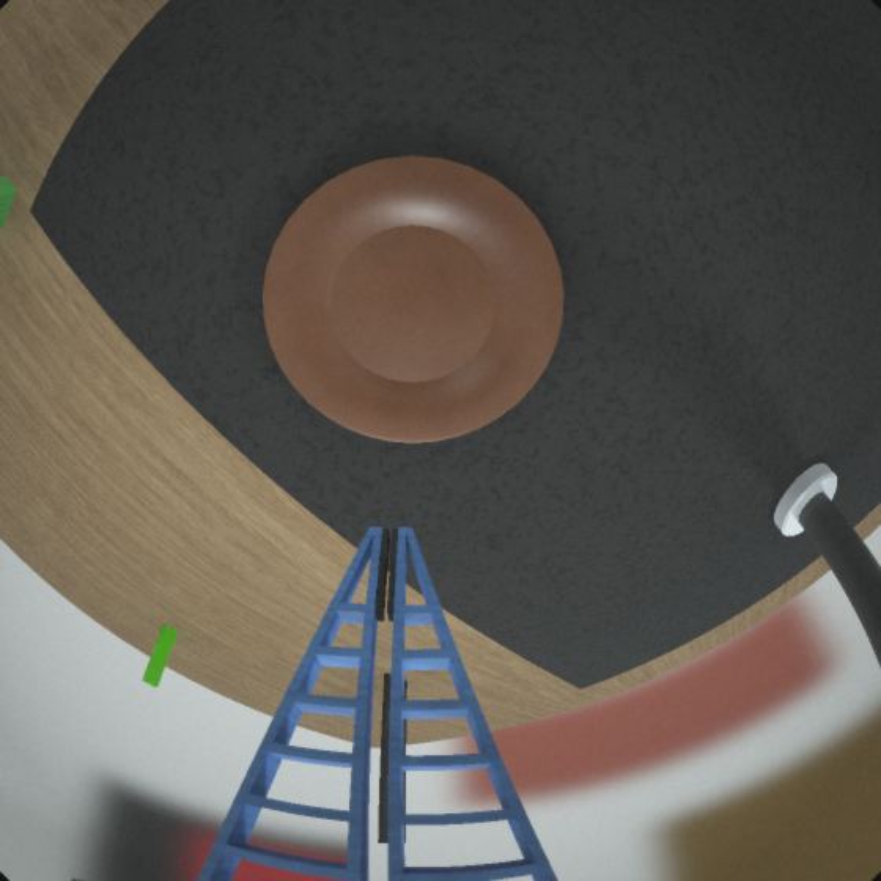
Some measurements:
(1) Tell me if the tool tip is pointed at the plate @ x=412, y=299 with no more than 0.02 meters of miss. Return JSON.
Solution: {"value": false}
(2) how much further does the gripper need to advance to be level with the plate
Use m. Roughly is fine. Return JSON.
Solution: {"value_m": 0.11}
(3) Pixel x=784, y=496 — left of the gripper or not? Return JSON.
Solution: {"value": false}
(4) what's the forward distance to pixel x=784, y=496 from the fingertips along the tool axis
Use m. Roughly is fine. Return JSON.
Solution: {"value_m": 0.11}
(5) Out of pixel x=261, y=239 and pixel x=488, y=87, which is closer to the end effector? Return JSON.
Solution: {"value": "pixel x=261, y=239"}
